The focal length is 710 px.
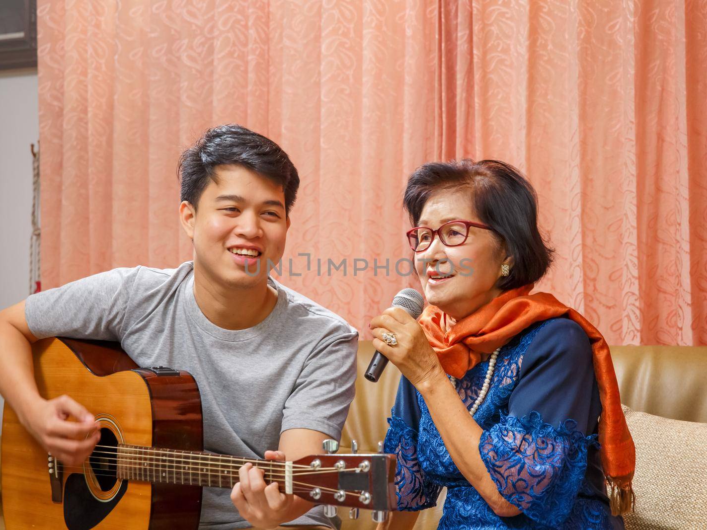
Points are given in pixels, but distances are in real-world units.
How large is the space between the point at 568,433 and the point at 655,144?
4.99 feet

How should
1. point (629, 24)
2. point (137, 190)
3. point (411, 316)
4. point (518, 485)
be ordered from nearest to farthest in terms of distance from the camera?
1. point (518, 485)
2. point (411, 316)
3. point (629, 24)
4. point (137, 190)

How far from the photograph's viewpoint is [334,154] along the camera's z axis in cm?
272

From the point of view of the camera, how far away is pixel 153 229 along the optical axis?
9.73 feet

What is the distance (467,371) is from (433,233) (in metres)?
0.29

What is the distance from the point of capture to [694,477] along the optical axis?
174 cm

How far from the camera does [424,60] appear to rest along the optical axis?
2.65 m

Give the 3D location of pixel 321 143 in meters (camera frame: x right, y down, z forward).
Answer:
(-0.12, -0.47, 2.74)

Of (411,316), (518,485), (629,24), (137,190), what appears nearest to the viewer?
(518,485)

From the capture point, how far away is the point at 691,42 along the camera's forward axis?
94.4 inches

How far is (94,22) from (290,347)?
212 cm

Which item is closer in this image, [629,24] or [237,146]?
[237,146]

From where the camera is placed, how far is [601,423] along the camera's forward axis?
4.47 ft

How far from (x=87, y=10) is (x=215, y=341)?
207 centimetres

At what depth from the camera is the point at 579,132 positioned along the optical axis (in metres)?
2.44

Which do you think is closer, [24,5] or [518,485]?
[518,485]

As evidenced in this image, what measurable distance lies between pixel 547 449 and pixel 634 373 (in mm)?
1062

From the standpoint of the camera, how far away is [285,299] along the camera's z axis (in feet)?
5.81

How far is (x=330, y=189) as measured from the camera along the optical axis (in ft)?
8.95

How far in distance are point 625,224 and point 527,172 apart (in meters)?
0.38

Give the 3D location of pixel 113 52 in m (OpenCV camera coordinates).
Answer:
(-1.05, -0.92, 3.09)

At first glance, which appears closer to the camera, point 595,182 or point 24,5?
point 595,182

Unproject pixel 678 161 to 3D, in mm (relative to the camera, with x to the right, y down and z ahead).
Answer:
(1092, -349, 2379)
